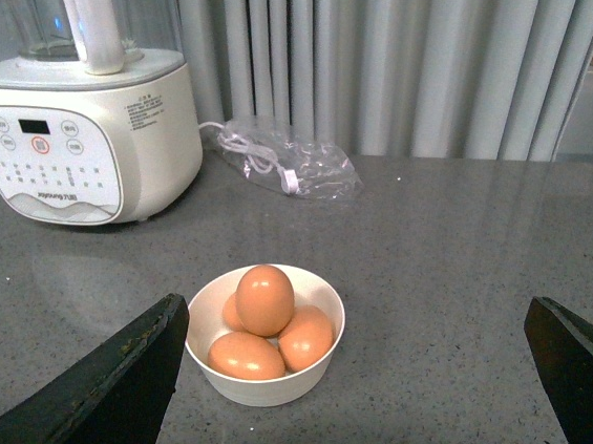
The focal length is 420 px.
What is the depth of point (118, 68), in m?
0.428
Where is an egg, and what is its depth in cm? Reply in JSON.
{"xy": [265, 292], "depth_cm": 29.7}
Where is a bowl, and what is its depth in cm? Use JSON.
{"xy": [313, 290], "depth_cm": 35.3}
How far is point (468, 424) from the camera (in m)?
0.287
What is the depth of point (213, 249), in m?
0.468
